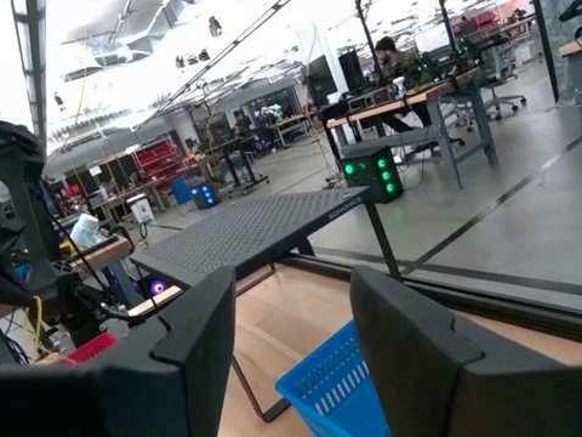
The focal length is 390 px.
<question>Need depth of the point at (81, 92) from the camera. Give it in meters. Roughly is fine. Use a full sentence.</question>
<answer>The distance from the camera to the point at (81, 92) comes out to 4.0 meters.</answer>
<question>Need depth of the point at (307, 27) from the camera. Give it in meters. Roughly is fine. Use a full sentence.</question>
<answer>The distance from the camera to the point at (307, 27) comes out to 4.4 meters.</answer>
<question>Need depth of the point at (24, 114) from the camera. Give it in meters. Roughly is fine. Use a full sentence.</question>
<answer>The distance from the camera to the point at (24, 114) comes out to 3.7 meters.</answer>
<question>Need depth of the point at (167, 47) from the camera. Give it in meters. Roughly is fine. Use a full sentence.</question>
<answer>The distance from the camera to the point at (167, 47) comes out to 4.3 meters.</answer>
